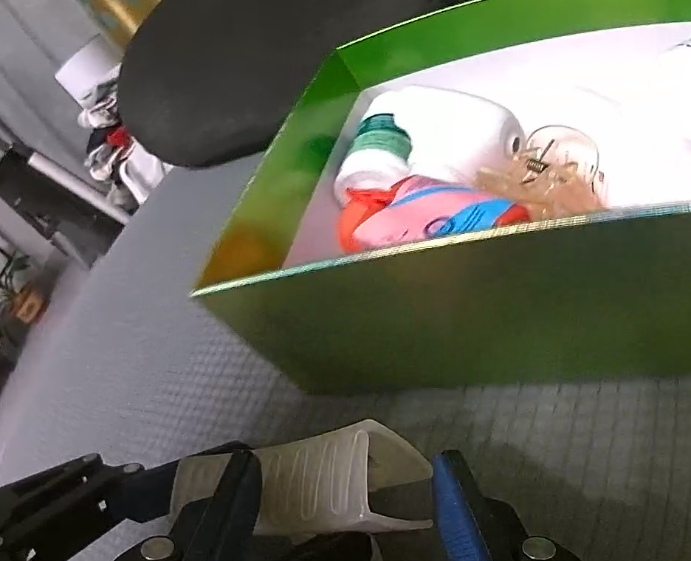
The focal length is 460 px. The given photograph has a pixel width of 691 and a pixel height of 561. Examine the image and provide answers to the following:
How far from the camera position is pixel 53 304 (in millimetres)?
1853

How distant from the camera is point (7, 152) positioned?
3.114 feet

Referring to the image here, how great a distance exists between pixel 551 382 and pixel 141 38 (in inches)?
19.57

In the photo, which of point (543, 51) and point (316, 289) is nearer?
point (316, 289)

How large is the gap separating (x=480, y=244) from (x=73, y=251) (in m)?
2.053

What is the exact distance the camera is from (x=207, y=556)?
2.60 inches

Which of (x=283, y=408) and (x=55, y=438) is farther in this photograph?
(x=55, y=438)

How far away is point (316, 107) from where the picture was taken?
0.218 metres

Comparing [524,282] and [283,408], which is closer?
[524,282]

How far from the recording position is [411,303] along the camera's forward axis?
0.114m

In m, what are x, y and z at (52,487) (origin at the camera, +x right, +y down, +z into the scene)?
(-0.105, 0.070, 0.126)

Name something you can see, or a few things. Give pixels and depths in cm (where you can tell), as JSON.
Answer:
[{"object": "clear clip", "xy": [557, 173]}, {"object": "box", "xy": [570, 313], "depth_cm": 10.0}]

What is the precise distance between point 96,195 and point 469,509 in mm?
1356

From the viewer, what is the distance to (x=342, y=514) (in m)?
0.089

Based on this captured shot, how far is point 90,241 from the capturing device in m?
1.202

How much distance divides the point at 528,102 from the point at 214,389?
0.735 ft

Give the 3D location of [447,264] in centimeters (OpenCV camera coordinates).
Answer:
(2.2, -0.4, 10.0)

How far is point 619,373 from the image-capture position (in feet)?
0.373
